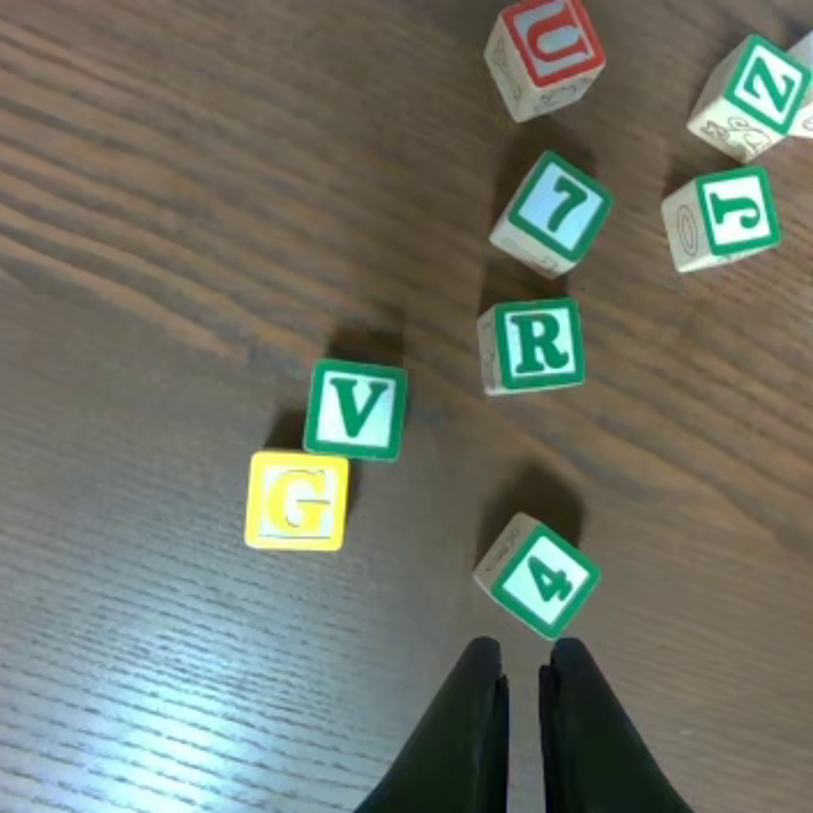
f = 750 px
Query: Does the green-framed cube near (358, 390) span less than 1 centimeter in width?
[1] Yes
[2] No
Result: 2
Query: Is the yellow-faced cube near (300, 482) less than 2 centimeters in width?
[1] No
[2] Yes
Result: 1
Query: Using the wrist camera's axes, express the position of the yellow-faced cube near (300, 482) relative to the green-framed cube near (358, 390) as left/right, up/down and forward/back distances.
[1] left 1.7 centimeters, up 2.9 centimeters, back 0.5 centimeters
[2] left 1.7 centimeters, down 2.9 centimeters, back 0.5 centimeters
Result: 2
